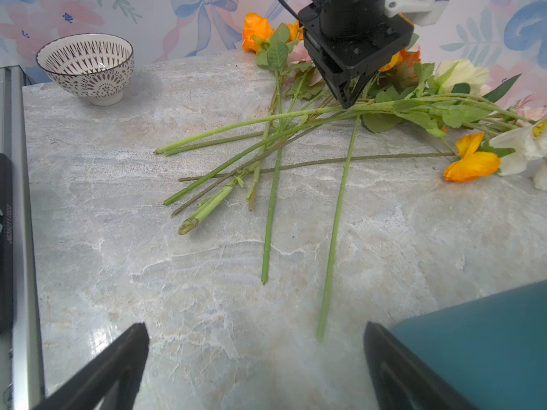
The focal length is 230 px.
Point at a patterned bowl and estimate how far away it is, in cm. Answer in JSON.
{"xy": [88, 63], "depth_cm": 34.6}
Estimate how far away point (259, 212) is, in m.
0.264
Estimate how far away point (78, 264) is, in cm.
21.4
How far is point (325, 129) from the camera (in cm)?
35.9
